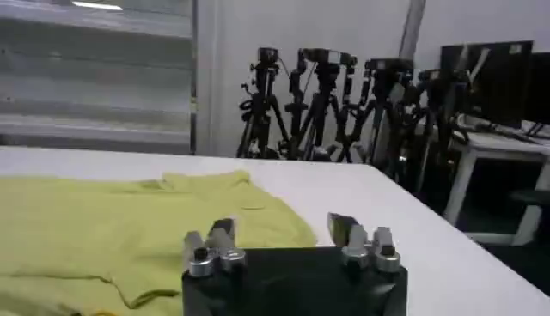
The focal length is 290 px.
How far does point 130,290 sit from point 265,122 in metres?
0.869

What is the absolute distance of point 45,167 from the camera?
487 millimetres

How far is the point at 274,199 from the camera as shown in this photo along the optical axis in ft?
1.469

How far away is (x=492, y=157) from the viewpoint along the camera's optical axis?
124.6cm

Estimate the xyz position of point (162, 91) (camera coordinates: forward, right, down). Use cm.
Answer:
(134.2, -54.7, -34.1)

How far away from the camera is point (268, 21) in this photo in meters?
1.498

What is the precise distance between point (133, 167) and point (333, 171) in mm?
403

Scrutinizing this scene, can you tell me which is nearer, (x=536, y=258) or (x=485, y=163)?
(x=536, y=258)

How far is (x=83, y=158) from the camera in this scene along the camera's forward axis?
0.548 m

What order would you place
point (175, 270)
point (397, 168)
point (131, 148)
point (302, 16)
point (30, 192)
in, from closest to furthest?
point (175, 270), point (30, 192), point (397, 168), point (131, 148), point (302, 16)

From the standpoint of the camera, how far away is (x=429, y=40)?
166.2 cm

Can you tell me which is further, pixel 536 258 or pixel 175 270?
pixel 536 258

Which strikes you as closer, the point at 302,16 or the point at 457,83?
the point at 457,83

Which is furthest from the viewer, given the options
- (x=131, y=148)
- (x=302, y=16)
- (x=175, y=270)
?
(x=302, y=16)

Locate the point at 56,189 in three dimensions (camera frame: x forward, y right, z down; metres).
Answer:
(0.412, -0.325, 0.038)

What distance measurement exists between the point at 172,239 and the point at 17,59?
4.765 feet

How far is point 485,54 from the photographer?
1331mm

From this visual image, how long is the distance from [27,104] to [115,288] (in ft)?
4.611

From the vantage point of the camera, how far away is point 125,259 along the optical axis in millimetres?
284

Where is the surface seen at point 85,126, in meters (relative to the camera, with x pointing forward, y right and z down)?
(1.001, -0.685, -0.130)

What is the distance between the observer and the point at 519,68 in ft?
3.854

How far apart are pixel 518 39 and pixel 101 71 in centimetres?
235.5

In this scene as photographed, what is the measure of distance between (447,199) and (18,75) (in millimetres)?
2044
